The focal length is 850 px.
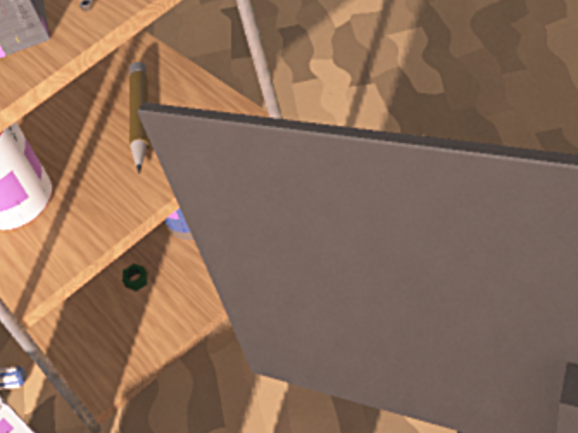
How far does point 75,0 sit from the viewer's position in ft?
2.09

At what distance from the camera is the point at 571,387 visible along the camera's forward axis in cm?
52.1

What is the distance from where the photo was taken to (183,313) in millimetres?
910

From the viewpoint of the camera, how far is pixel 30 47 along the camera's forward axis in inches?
24.12

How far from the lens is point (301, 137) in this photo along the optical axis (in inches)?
17.34
